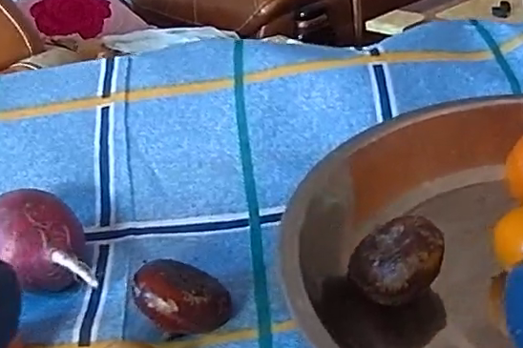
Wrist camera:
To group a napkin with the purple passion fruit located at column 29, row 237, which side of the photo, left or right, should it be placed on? left
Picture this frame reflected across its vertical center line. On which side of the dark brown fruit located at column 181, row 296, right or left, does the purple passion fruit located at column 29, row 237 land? right
